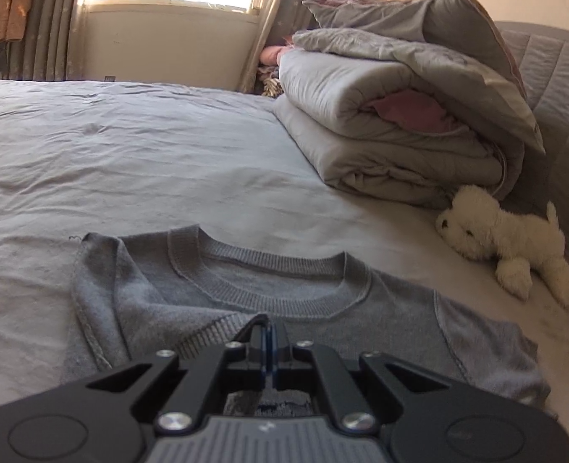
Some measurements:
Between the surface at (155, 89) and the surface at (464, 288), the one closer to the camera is the surface at (464, 288).
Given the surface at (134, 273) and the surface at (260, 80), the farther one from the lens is the surface at (260, 80).
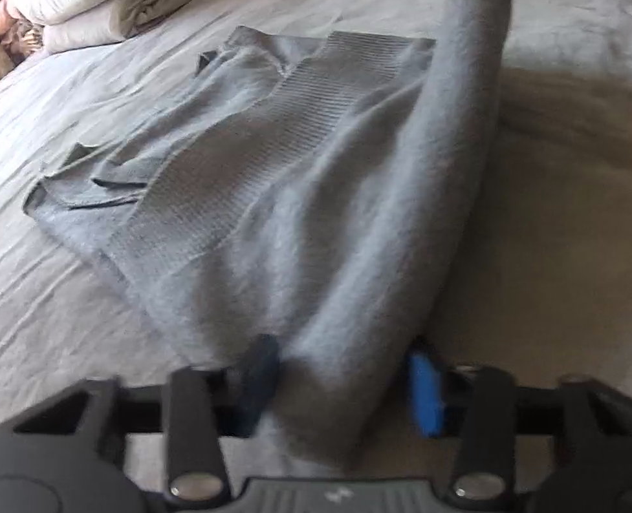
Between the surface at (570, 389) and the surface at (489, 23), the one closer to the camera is the surface at (570, 389).
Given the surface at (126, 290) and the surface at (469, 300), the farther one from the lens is the surface at (126, 290).
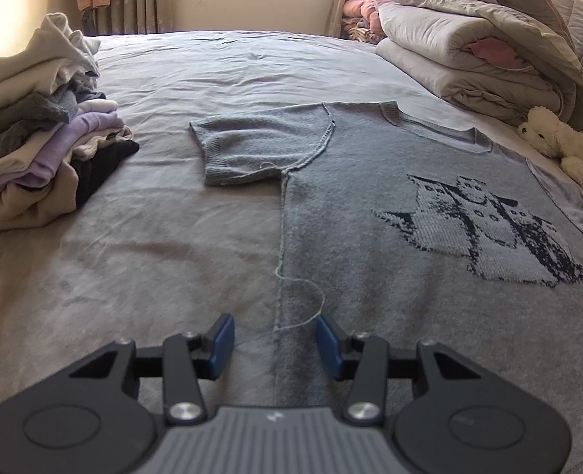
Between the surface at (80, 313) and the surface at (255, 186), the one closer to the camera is the surface at (80, 313).
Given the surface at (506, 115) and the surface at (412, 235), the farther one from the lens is the surface at (506, 115).
